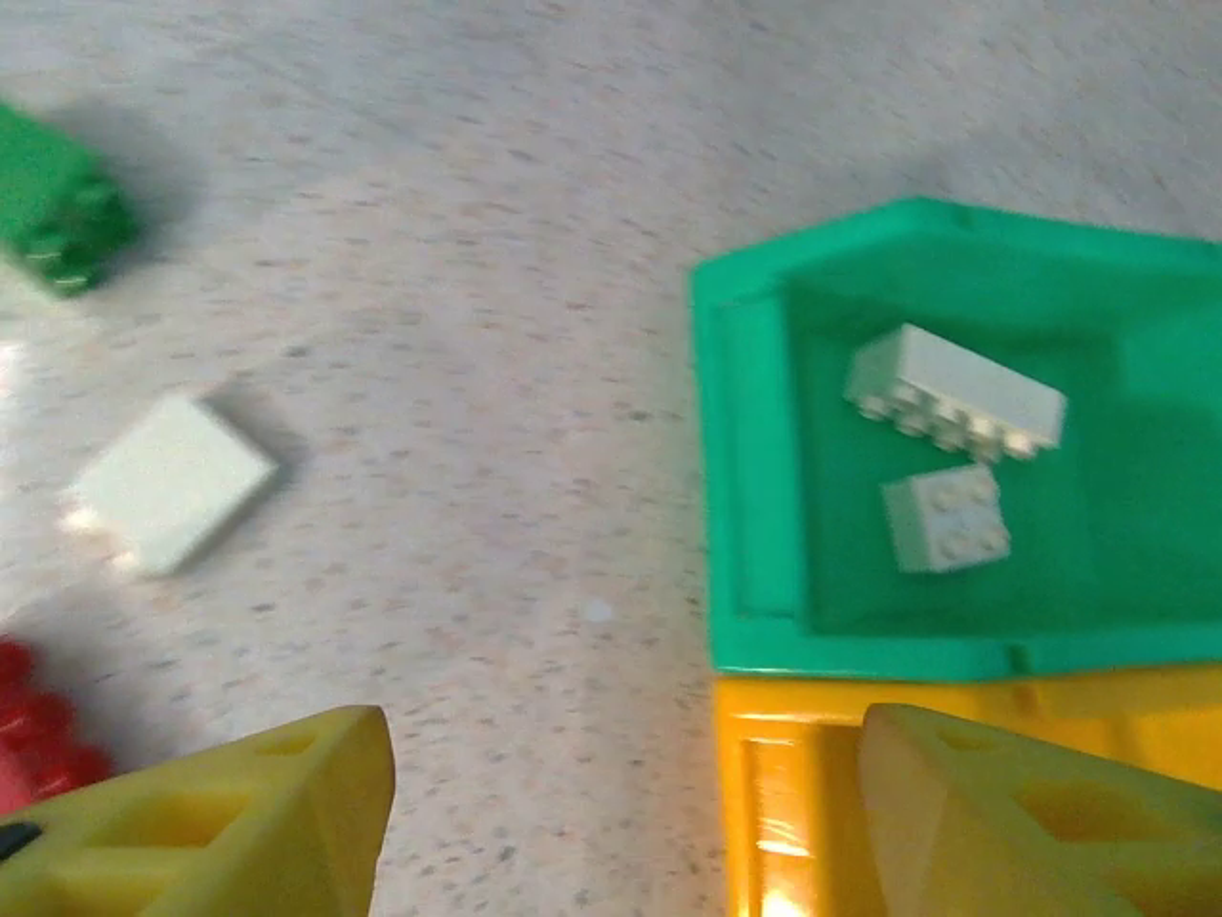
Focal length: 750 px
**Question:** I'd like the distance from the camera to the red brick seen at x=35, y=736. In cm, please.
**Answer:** Somewhere near 16.7 cm.

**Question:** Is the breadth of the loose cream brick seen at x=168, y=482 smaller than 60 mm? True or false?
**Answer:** True

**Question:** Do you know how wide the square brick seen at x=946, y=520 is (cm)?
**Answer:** That'd be about 3.6 cm.

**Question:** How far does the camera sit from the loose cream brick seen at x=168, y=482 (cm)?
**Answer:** The loose cream brick seen at x=168, y=482 sits about 18.8 cm away.

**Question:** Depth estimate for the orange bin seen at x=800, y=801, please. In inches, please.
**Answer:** The orange bin seen at x=800, y=801 sits about 7.6 in away.

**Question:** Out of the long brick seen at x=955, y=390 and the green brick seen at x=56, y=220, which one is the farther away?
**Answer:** Probably the long brick.

